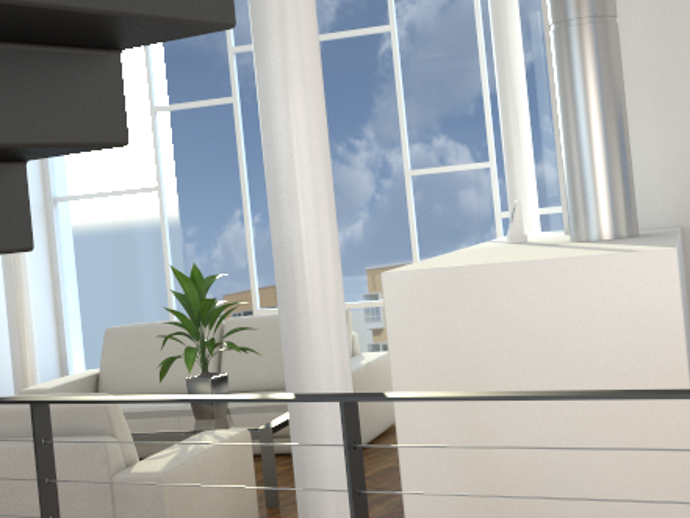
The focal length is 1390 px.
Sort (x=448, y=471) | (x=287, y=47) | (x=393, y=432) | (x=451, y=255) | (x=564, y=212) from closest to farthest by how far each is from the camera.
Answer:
(x=287, y=47)
(x=448, y=471)
(x=451, y=255)
(x=564, y=212)
(x=393, y=432)

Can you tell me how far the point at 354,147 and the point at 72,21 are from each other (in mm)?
6287

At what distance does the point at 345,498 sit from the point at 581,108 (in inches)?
78.3

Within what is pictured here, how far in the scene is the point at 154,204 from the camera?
28.2 ft

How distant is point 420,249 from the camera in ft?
26.9

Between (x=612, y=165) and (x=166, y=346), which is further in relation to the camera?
(x=166, y=346)

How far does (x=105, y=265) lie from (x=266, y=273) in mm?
1066

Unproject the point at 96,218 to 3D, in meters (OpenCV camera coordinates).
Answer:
(-1.57, -0.26, 8.68)

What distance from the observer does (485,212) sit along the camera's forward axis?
8103 millimetres

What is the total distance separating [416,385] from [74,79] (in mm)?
1690

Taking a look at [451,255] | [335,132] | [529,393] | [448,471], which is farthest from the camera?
[335,132]

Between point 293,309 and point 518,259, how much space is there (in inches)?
36.5

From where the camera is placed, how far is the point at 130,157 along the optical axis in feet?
28.2

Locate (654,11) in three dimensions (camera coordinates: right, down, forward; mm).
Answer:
(1157, -930, 5308)

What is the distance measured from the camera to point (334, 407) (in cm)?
303

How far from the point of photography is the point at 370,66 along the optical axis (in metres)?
8.22

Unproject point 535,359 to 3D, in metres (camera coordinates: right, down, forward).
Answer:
(0.49, 0.26, 3.62)

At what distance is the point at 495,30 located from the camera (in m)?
6.99

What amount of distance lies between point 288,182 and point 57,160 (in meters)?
5.98

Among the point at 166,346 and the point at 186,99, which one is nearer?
the point at 166,346

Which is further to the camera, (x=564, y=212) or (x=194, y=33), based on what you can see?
(x=564, y=212)

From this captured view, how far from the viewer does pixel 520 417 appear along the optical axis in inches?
143

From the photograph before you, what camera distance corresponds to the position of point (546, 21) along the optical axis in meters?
5.52
